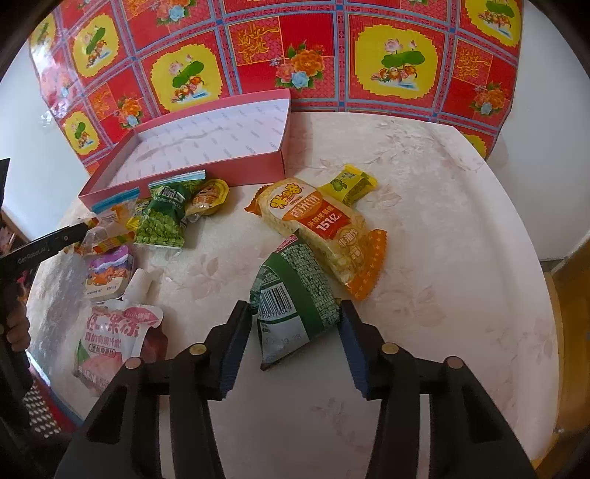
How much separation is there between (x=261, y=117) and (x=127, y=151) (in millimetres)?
234

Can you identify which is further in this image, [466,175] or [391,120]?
[391,120]

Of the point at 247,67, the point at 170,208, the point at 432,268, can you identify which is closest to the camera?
the point at 432,268

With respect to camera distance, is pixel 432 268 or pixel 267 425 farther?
pixel 432 268

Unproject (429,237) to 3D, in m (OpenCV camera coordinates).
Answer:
(0.097, -0.007, 0.145)

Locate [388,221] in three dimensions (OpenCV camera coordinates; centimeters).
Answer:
(6.9, -1.9, 15.7)

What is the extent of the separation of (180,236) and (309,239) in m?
0.09

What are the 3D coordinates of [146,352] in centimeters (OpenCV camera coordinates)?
(-8.5, 6.0, 9.9)

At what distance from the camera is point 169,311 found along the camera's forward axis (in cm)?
13.4

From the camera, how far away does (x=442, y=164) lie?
18.5 cm

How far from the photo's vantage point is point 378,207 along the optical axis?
0.543 ft

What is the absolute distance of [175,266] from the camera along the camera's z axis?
153 mm

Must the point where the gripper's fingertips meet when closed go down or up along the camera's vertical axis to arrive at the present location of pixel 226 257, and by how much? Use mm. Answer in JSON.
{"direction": "up", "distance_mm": 29}

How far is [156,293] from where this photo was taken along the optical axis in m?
0.14

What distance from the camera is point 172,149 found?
256 millimetres

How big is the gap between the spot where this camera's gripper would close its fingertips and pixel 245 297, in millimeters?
33

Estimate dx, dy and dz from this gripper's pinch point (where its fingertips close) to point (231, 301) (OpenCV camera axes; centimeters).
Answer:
(-4.1, -0.3, 0.7)

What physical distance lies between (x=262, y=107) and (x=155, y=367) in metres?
0.32

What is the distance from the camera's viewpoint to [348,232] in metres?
0.13

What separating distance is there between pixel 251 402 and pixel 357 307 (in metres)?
0.08

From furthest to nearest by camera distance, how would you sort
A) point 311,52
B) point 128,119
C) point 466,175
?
1. point 128,119
2. point 311,52
3. point 466,175

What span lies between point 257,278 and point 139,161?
11.45 inches

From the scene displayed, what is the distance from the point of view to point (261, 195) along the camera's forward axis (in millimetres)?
157

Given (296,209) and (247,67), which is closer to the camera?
(296,209)

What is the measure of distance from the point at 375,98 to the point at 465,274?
0.851ft

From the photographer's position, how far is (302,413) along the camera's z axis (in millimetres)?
96

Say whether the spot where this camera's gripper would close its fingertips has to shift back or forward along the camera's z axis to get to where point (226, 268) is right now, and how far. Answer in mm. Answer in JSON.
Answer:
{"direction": "forward", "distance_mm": 20}
